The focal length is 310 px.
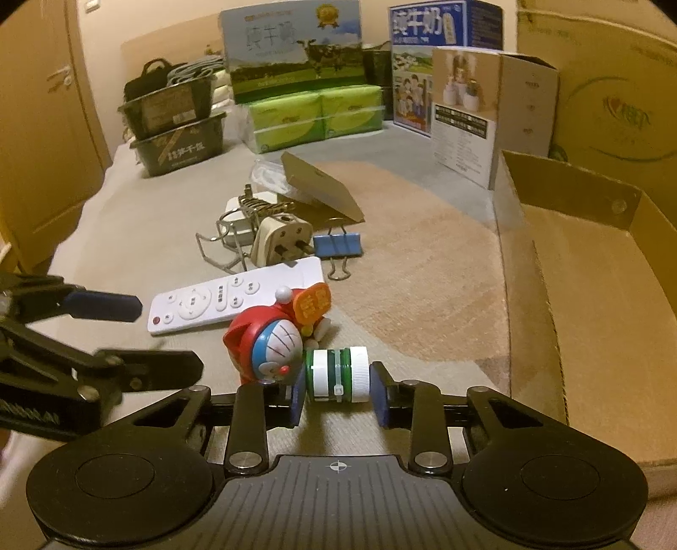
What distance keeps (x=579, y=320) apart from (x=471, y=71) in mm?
309

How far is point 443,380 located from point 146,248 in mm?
335

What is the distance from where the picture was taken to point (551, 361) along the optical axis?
0.110 meters

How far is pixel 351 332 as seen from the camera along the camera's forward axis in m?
0.211

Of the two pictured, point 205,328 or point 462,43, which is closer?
point 205,328

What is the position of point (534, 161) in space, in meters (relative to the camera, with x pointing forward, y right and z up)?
(0.280, 0.220, 0.146)

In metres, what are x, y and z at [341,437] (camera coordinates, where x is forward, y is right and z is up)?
(0.158, 0.003, -0.077)

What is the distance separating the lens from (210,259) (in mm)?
283

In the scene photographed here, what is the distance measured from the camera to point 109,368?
0.090m

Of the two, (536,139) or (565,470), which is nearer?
(565,470)

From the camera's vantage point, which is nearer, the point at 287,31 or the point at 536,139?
the point at 536,139

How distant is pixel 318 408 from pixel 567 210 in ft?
1.165

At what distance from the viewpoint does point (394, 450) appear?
0.150m

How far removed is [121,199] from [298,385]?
1.825 feet

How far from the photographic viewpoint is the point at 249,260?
282 mm

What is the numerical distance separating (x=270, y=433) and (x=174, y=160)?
562 millimetres

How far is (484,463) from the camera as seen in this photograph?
53 millimetres

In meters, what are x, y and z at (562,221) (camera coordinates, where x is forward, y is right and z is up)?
(0.292, 0.261, 0.083)

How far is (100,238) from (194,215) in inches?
6.46

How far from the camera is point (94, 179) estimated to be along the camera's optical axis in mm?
1286

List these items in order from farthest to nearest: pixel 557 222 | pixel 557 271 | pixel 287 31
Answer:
pixel 287 31 → pixel 557 222 → pixel 557 271

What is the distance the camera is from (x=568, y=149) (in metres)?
0.325

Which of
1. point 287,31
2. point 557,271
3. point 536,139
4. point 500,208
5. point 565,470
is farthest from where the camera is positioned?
point 287,31
